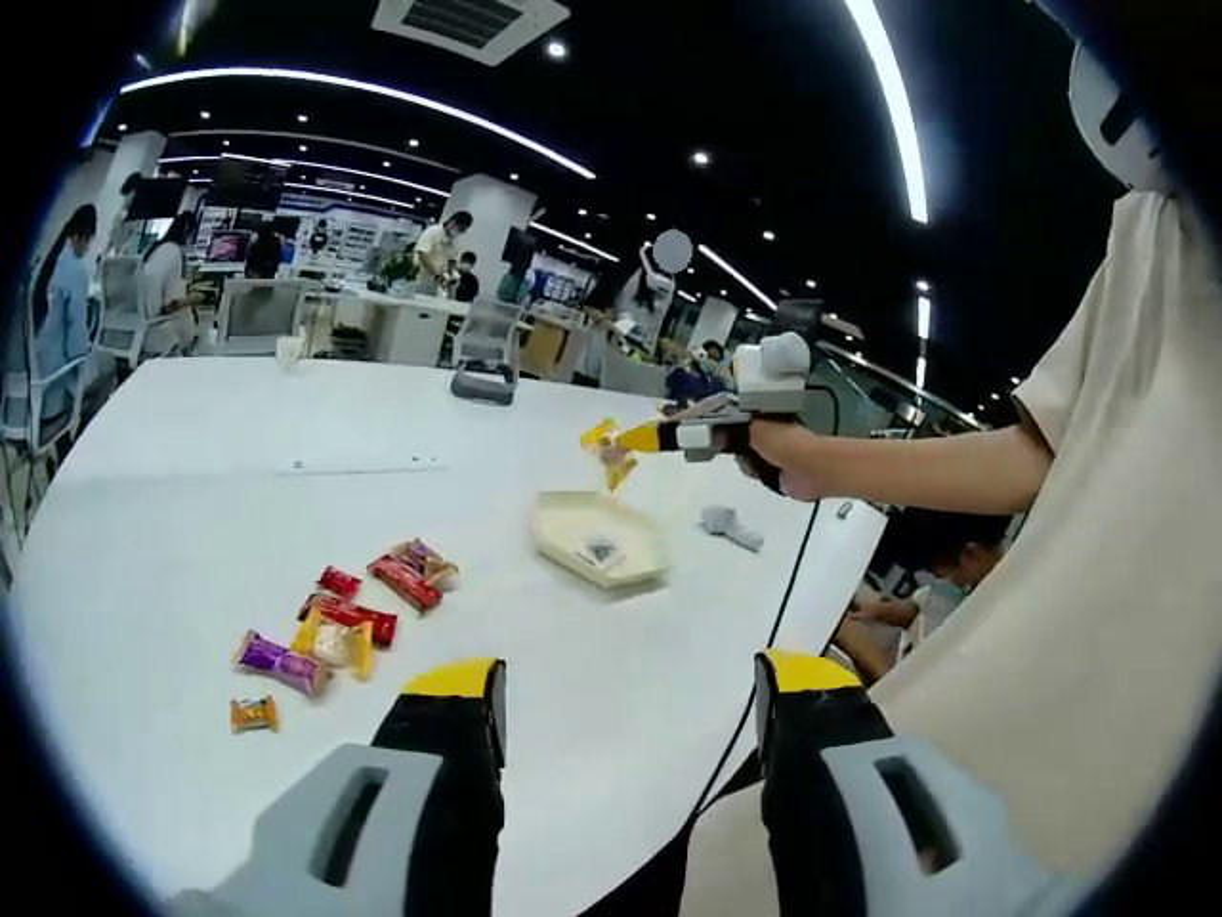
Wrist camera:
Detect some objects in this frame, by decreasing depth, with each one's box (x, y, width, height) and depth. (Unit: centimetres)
black device: [502, 227, 35, 50], 347.9 cm
gray plastic object: [451, 298, 72, 107], 287.9 cm
white office chair: [600, 344, 66, 53], 175.4 cm
gray plastic object: [701, 504, 63, 48], 73.3 cm
white cup: [275, 336, 29, 35], 64.1 cm
cream octagonal tray: [533, 491, 137, 97], 57.3 cm
red candy wrapper: [367, 554, 76, 59], 34.8 cm
red candy wrapper: [317, 565, 44, 35], 30.2 cm
red candy wrapper: [298, 592, 99, 56], 27.4 cm

